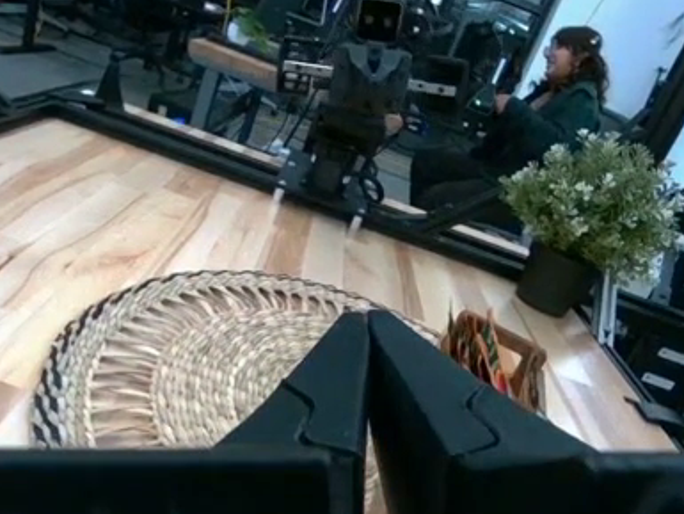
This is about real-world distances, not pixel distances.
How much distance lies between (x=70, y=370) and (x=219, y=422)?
0.092m

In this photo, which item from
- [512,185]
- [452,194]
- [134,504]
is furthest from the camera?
[452,194]

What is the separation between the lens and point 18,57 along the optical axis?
3.807m

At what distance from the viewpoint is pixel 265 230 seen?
63.9cm

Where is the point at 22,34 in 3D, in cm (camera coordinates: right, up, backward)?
(-253.4, 175.6, -435.6)

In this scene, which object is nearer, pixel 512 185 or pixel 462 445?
pixel 462 445

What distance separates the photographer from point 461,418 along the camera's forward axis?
6.7 centimetres

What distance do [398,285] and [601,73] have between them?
2.334m

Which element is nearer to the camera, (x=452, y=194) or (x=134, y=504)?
(x=134, y=504)

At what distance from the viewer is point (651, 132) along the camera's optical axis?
0.725 metres

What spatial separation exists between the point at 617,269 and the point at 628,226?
4.9 centimetres

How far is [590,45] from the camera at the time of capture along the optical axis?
2519mm

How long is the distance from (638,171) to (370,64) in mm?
323

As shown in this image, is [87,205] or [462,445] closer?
[462,445]

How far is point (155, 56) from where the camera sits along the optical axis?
14.806 feet

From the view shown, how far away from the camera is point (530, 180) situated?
693 millimetres

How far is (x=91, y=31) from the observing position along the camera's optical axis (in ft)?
15.519

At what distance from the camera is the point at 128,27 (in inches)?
175.96

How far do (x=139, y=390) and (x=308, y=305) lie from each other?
196 millimetres

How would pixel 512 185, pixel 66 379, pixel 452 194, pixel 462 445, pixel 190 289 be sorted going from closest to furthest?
pixel 462 445, pixel 66 379, pixel 190 289, pixel 512 185, pixel 452 194

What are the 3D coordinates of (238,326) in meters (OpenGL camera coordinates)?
(-0.079, -0.053, -0.438)

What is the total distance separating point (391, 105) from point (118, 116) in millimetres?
427

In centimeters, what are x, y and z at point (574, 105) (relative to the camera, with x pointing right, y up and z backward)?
(98.0, 63.9, -245.0)
